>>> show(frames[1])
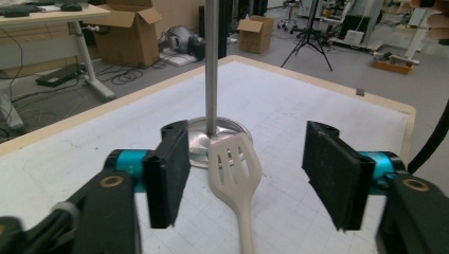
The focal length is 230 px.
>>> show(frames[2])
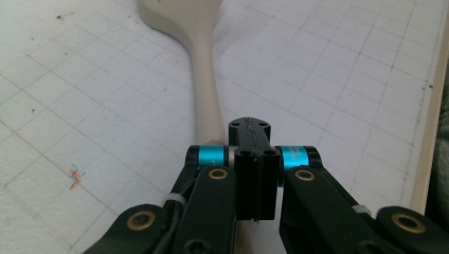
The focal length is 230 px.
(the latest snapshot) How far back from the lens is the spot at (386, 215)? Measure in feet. 0.2
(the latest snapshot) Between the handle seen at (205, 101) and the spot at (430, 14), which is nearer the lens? handle seen at (205, 101)
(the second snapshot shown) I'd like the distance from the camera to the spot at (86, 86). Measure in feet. 0.5
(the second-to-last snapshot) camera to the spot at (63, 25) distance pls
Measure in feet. 5.5
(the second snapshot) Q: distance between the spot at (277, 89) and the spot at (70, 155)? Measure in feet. 0.4
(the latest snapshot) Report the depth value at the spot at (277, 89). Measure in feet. 0.5
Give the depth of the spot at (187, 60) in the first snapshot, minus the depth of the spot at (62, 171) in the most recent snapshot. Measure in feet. 7.7
